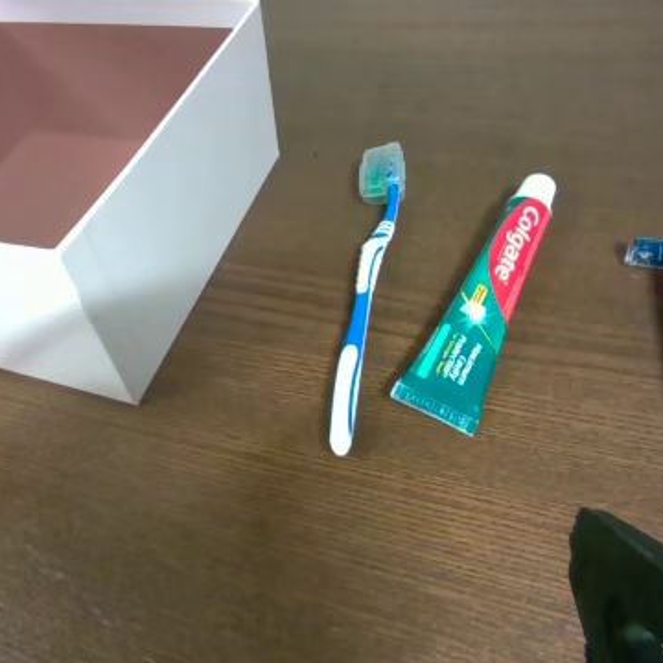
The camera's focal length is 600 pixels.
fingertip offset to the toothbrush at <383, 166> ... right 0.069 metres; up 0.017 metres; forward 0.262 metres
